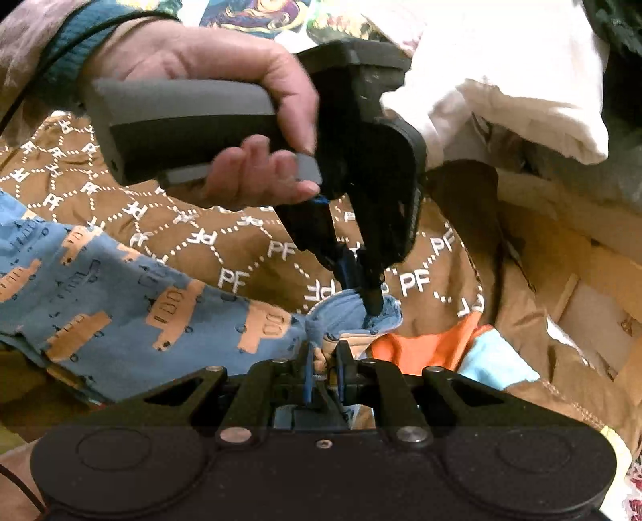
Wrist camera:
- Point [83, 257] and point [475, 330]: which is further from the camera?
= point [83, 257]
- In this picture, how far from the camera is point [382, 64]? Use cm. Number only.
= 13.1
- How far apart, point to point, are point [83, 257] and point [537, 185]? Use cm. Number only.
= 69.5
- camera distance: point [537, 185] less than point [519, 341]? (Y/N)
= N.
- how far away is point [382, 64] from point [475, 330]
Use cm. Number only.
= 20.9
